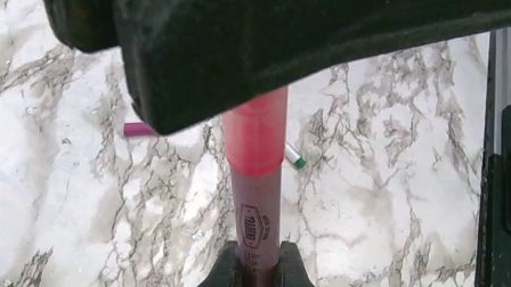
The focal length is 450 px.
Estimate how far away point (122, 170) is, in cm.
40.2
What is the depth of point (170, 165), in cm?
41.8
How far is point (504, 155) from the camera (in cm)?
55.2
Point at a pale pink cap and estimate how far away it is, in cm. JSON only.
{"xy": [254, 128], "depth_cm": 9.4}
